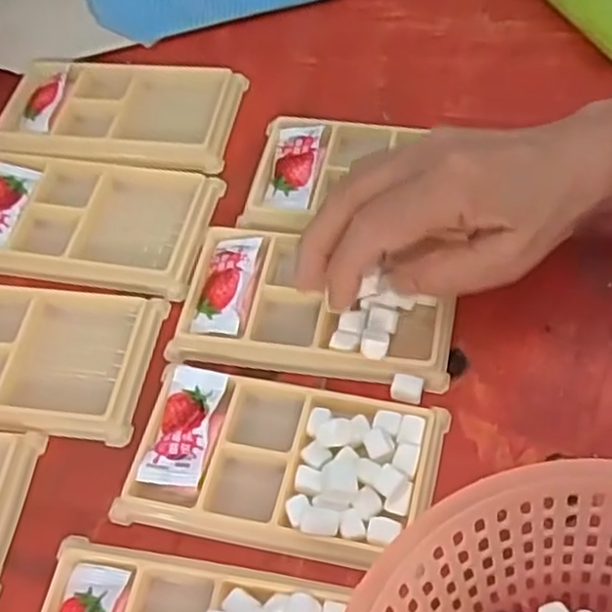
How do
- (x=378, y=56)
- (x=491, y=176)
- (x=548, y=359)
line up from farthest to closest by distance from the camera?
(x=378, y=56) > (x=548, y=359) > (x=491, y=176)

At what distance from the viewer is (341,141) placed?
42.3 cm

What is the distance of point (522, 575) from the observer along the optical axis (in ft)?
0.863

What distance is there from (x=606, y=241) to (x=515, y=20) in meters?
0.175

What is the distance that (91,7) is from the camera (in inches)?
18.65

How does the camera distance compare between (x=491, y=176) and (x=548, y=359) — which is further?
(x=548, y=359)

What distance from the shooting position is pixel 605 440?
1.009 feet

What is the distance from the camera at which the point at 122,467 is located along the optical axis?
331mm

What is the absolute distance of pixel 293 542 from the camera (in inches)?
11.61

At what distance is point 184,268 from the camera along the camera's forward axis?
0.393 metres

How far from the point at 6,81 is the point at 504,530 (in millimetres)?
414

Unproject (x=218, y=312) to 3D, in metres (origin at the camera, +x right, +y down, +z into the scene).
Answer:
(-0.042, 0.006, 0.362)

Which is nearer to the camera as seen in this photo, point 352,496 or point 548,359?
point 352,496

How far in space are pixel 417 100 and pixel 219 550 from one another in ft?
0.930

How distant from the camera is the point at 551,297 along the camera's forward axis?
1.158ft

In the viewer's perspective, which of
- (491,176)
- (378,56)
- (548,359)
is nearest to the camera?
(491,176)

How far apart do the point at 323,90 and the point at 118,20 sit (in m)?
0.137

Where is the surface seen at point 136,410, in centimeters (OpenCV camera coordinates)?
(-8.0, 5.2, 34.8)

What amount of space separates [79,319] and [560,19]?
1.117ft

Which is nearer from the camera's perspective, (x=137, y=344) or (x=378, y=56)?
(x=137, y=344)

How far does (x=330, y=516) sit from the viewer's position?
29.2cm

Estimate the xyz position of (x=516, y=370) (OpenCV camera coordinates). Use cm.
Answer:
(10.1, 3.2, 33.4)

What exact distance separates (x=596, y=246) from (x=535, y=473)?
171 mm
